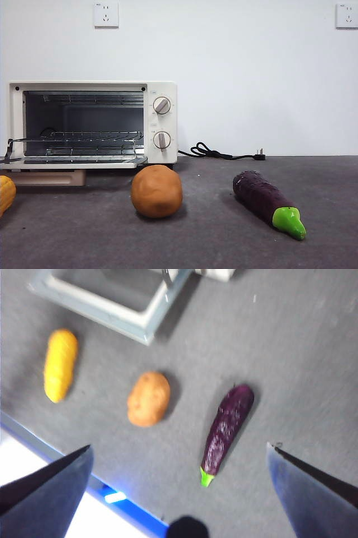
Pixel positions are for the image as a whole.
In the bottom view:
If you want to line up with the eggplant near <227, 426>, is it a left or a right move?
Pretty sure it's right.
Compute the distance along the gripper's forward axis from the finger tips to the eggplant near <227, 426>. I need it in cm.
22.0 cm or so.
